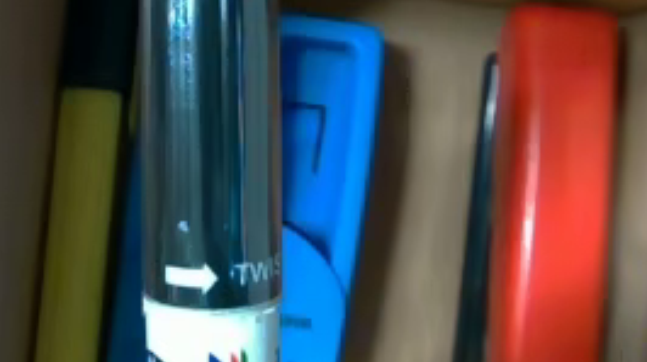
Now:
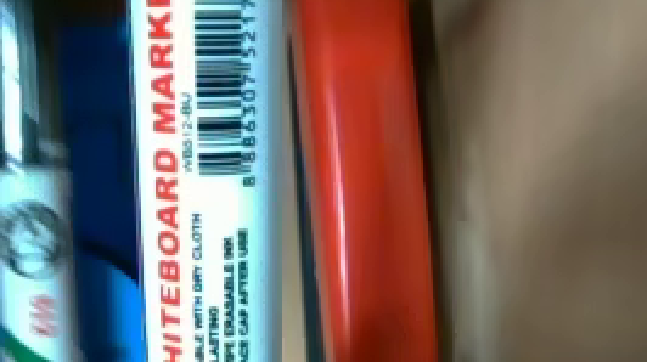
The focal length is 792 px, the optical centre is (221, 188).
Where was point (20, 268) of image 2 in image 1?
hidden
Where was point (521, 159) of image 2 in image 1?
out of view
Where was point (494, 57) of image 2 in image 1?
out of view
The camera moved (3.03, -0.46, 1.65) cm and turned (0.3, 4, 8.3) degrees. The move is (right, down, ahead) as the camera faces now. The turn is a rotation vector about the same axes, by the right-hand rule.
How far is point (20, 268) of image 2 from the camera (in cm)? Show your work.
Same point in image 1: hidden, so can't triangulate
Depth by eye ~ 14.3 cm
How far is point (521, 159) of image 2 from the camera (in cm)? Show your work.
Same point in image 1: out of view, so can't triangulate
Depth by eye ~ 13.7 cm
